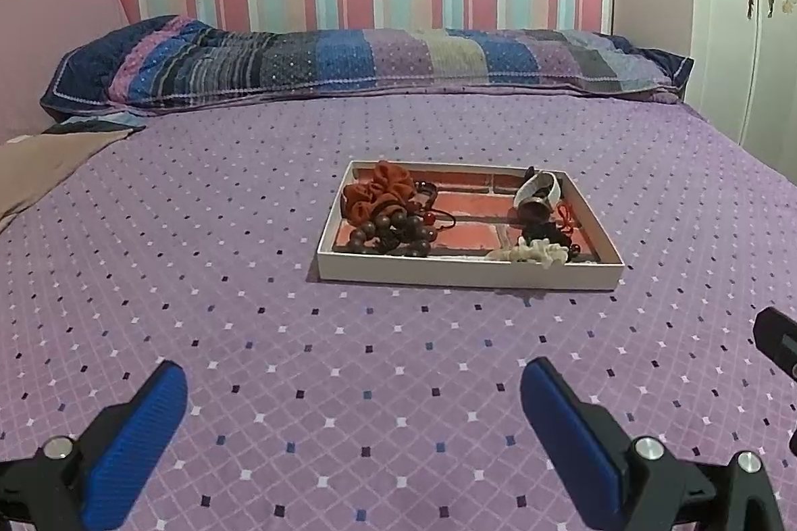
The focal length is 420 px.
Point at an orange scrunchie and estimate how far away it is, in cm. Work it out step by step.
Pixel: (393, 185)
Endpoints: (345, 205), (410, 174)
Apparent size = √((410 - 345)² + (205 - 174)²) = 72 px
True size ≈ 9.7 cm
Depth = focal length · true size / apparent size = 420 · 9.7 / 72 = 56.6 cm
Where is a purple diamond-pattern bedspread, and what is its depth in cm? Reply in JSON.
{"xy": [356, 496], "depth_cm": 23.7}
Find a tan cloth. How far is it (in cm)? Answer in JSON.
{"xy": [18, 173], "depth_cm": 72.3}
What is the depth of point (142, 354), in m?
0.35
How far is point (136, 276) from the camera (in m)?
0.45
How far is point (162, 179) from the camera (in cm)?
69.4
